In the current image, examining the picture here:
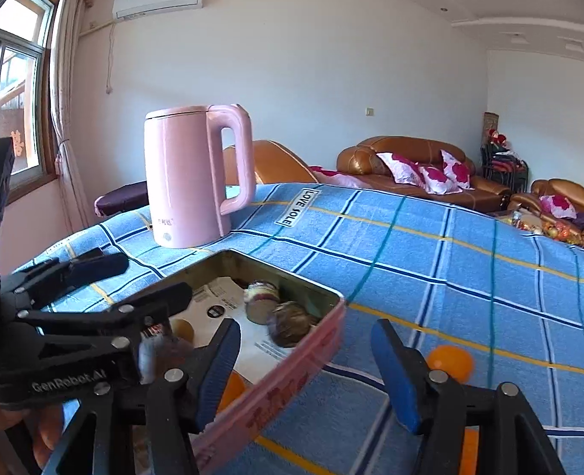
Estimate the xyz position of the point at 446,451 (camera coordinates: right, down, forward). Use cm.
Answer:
(3.7, 5.1, 3.9)

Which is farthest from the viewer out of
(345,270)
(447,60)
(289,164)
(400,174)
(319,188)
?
(447,60)

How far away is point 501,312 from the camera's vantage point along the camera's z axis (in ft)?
0.688

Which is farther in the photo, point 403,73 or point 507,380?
point 403,73

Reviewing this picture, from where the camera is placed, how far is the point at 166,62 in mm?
1669

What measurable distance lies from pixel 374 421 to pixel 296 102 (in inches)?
98.97

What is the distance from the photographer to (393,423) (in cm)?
13.2

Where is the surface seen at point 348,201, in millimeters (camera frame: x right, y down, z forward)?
(91, -59, 415)

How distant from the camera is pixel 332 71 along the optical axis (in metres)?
2.205

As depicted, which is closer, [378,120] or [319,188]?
[319,188]

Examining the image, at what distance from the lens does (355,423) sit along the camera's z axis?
0.137 m

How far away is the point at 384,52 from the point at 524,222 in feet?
7.435

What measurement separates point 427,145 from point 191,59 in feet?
8.531

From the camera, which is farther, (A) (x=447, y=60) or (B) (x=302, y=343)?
(A) (x=447, y=60)

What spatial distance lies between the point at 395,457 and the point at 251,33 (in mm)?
2659

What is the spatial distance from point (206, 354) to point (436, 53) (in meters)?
3.919

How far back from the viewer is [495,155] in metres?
2.745

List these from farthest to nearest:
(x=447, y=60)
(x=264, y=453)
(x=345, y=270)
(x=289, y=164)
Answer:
(x=447, y=60) → (x=289, y=164) → (x=345, y=270) → (x=264, y=453)

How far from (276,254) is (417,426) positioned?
30.3cm

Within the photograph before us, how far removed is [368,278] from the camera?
0.290 m

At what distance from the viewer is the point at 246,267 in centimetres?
26.9

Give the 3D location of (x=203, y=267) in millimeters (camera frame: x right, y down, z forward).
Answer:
(-92, 30, 260)

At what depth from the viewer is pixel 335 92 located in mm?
2301
